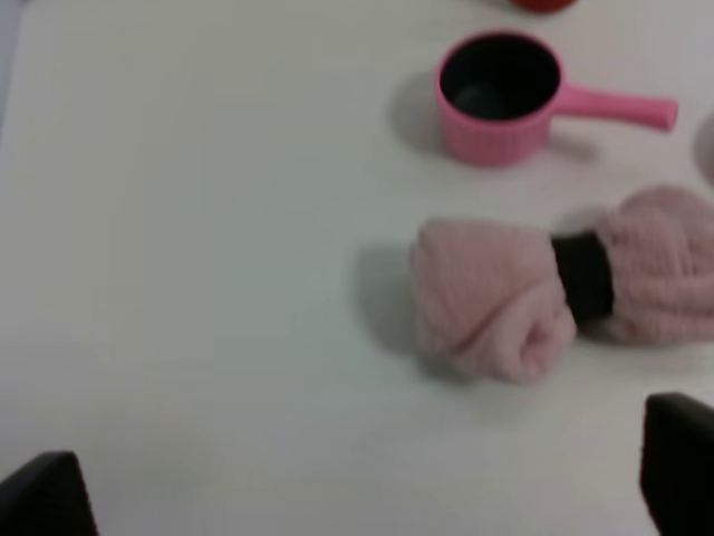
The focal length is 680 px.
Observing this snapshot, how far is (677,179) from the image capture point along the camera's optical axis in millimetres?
470

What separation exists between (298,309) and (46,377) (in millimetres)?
179

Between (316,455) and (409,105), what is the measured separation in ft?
0.904

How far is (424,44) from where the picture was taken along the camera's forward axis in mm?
560

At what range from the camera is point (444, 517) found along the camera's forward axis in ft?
1.285

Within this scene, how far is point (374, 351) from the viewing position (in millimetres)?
443

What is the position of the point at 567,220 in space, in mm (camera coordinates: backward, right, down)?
(-467, 144, -30)

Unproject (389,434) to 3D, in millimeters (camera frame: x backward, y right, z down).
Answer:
(-417, 20, 104)

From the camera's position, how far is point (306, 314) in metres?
0.463

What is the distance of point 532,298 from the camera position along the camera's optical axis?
0.379 m

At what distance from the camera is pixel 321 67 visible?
56.5 centimetres

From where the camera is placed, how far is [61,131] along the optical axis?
572 mm

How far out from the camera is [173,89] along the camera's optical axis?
1.892 feet

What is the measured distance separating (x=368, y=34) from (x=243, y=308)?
0.861 feet

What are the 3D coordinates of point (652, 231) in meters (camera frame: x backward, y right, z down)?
(-0.376, 0.162, -0.018)

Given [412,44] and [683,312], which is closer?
[683,312]

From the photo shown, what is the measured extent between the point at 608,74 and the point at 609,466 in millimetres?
293

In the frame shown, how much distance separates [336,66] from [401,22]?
6.8 centimetres

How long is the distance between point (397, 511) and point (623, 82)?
1.152ft

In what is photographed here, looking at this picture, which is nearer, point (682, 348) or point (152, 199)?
point (682, 348)

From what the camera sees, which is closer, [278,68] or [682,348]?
[682,348]
